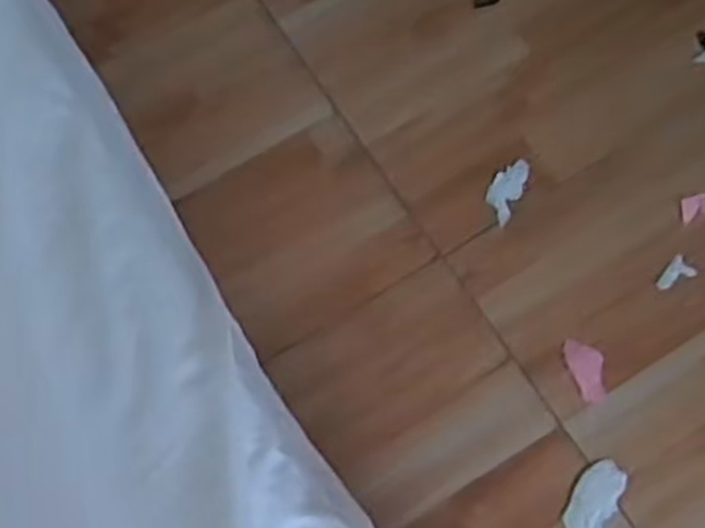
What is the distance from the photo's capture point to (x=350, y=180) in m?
1.177

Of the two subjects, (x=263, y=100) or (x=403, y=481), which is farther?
(x=263, y=100)

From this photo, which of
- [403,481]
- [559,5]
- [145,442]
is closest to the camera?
[145,442]

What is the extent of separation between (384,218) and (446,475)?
1.053 feet

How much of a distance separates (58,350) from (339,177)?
2.364ft

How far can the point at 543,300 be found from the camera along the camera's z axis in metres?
1.101

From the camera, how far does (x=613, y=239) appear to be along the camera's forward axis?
3.795 ft

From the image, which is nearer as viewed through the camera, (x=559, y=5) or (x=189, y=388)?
(x=189, y=388)

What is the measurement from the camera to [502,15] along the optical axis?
4.453ft

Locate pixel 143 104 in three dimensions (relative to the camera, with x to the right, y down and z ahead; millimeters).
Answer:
(-270, -205, 1217)

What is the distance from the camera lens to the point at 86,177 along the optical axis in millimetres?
535

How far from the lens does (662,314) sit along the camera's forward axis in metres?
1.110

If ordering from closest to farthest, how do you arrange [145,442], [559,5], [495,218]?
[145,442]
[495,218]
[559,5]

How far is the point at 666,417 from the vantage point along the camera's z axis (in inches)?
40.52

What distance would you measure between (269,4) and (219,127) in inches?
9.15

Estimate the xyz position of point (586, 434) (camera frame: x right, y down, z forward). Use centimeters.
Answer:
(25.8, 18.9, 103.0)

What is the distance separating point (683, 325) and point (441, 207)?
0.320m

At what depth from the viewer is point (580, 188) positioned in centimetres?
121.3

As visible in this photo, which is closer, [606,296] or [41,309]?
[41,309]

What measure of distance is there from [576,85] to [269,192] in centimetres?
48.2

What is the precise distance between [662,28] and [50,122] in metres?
1.075

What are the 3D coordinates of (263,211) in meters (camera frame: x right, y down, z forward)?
(-0.111, -0.065, 1.171)

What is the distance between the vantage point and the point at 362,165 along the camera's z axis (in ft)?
3.895
